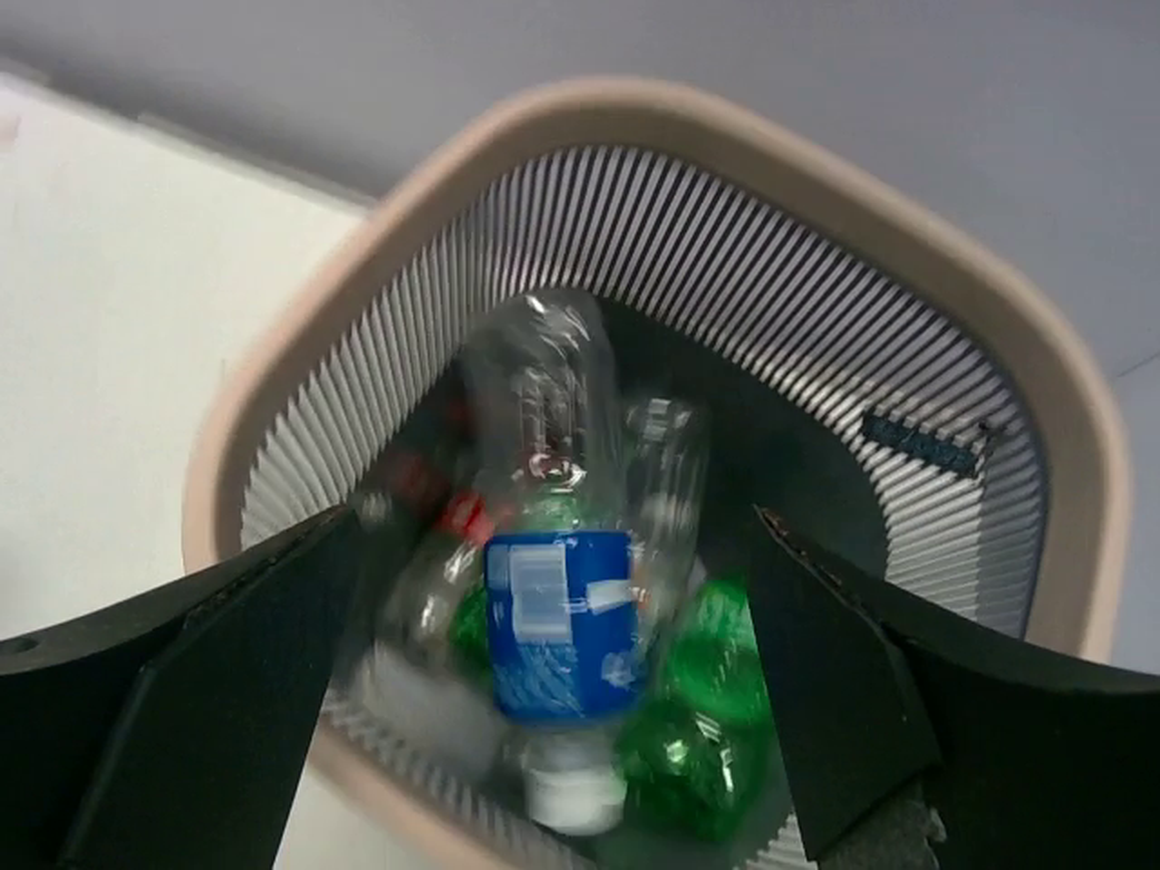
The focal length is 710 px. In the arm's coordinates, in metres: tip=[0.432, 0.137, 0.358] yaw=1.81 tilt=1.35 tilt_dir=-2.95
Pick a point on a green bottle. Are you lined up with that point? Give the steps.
Green bottle: at (695, 747)
Where the gripper would land if it went straight down: (488, 660)
Error right in the image ~ 0.083 m
Error up in the image ~ -0.035 m
Image right, in the arm's axes = (cos(yaw), sin(yaw)) = (cos(1.81), sin(1.81)) = (-0.237, 0.972)
Image up, in the arm's axes = (-sin(yaw), cos(yaw)) = (-0.972, -0.237)
Move = error right * image right + error up * image up = 0.083 * (-0.237, 0.972) + (-0.035) * (-0.972, -0.237) = (0.014, 0.089) m
Goal = tip + move = (0.432, 0.137) + (0.014, 0.089) = (0.446, 0.226) m
Distance to move = sqrt(0.014**2 + 0.089**2) = 0.090 m
Lined up (within 0.02 m)? 0.090 >= 0.02, so no
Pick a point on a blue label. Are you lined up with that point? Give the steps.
Blue label: at (562, 611)
Where the gripper would land if it went straight down: (488, 660)
Error right in the image ~ 0.028 m
Error up in the image ~ 0.016 m
Image right, in the arm's axes = (cos(yaw), sin(yaw)) = (cos(1.81), sin(1.81)) = (-0.237, 0.972)
Image up, in the arm's axes = (-sin(yaw), cos(yaw)) = (-0.972, -0.237)
Move = error right * image right + error up * image up = 0.028 * (-0.237, 0.972) + 0.016 * (-0.972, -0.237) = (-0.022, 0.023) m
Goal = tip + move = (0.432, 0.137) + (-0.022, 0.023) = (0.410, 0.160) m
Distance to move = sqrt((-0.022)**2 + 0.023**2) = 0.032 m
Lined up (within 0.02 m)? 0.032 >= 0.02, so no
